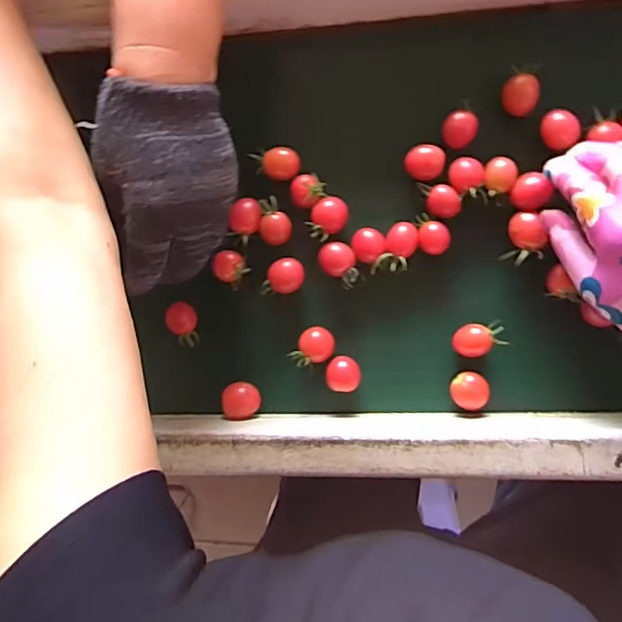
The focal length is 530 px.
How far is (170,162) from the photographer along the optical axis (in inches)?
12.61

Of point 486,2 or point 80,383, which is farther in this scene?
point 486,2

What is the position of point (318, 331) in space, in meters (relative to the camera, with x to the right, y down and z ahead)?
(0.006, 0.016, 0.419)

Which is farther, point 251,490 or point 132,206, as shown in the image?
point 251,490

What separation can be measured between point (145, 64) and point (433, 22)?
253 mm

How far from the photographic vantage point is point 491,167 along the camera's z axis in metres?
0.392

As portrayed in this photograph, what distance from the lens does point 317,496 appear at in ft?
2.111

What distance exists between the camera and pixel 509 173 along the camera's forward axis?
1.278 ft

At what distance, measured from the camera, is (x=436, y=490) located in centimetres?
88.5

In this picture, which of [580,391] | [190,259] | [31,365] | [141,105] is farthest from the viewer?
[580,391]

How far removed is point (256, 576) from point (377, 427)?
15.5 cm

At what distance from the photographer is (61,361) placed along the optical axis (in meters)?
0.246

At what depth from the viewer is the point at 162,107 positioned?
1.034 ft

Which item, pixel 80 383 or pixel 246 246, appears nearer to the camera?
pixel 80 383

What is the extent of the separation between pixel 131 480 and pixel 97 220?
0.162 m

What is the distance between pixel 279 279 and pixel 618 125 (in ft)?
0.879

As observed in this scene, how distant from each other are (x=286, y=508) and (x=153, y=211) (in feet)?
1.427

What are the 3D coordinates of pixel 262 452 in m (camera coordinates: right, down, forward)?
(-0.036, 0.104, 0.391)

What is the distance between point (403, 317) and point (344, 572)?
0.674 feet

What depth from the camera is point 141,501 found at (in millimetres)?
228

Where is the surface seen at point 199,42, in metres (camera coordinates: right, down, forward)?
(-0.069, -0.165, 0.327)

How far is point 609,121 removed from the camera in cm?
38.0

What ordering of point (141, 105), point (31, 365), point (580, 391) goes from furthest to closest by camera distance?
point (580, 391) → point (141, 105) → point (31, 365)
